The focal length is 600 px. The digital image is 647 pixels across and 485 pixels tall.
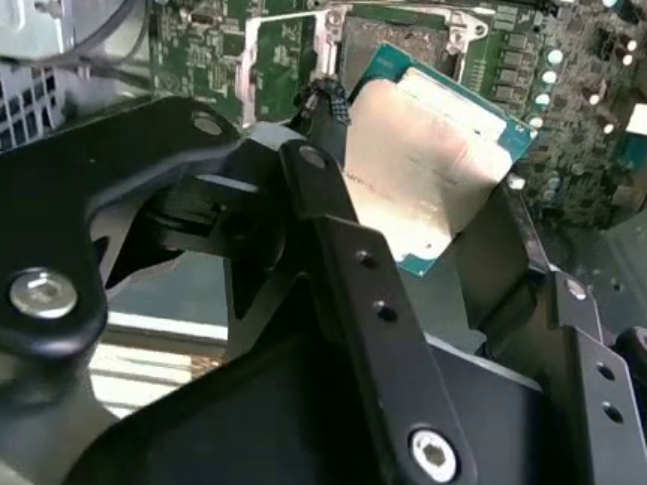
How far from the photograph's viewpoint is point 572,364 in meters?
0.09

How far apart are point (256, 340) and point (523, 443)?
4.4 centimetres

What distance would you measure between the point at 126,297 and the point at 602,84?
0.942 feet

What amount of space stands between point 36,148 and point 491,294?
0.10 meters

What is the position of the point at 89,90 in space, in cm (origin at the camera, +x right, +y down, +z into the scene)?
(-15.3, -10.0, 39.5)

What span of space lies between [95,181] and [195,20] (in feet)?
0.94

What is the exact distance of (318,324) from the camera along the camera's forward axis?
0.09 meters

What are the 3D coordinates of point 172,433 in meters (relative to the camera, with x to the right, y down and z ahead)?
(-0.015, 0.019, 0.062)

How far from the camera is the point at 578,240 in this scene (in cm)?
37.2

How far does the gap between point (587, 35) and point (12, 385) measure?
0.34 meters

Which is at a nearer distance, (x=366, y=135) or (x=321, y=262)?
(x=321, y=262)

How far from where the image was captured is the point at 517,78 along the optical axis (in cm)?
34.0

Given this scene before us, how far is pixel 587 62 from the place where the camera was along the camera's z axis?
330 mm

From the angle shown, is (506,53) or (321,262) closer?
(321,262)

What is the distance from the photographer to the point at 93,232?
85 millimetres

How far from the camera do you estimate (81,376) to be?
0.07m

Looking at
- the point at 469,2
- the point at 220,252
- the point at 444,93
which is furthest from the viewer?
the point at 469,2

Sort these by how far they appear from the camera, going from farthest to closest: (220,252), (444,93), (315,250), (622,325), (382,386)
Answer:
(622,325) > (444,93) > (220,252) > (315,250) > (382,386)

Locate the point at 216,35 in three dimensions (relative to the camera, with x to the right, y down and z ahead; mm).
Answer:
(-63, -122, 347)

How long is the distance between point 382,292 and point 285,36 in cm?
29.0

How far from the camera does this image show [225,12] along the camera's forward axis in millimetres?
339

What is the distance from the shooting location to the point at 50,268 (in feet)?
0.23

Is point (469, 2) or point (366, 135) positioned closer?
point (366, 135)
